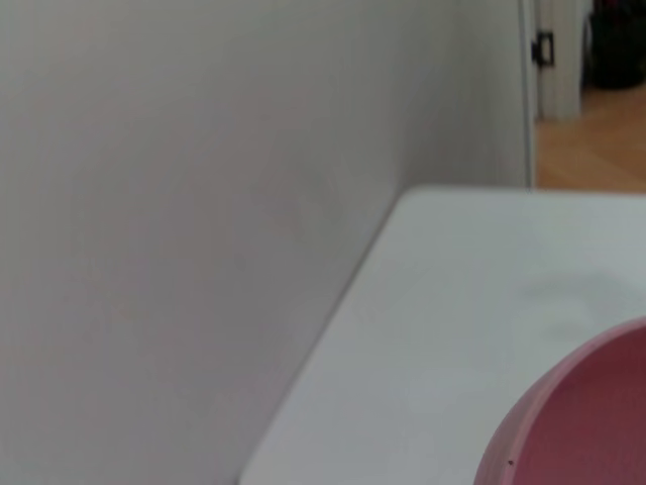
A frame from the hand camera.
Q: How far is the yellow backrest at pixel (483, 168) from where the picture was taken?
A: No yellow backrest visible.
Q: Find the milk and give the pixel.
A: Not in this picture.
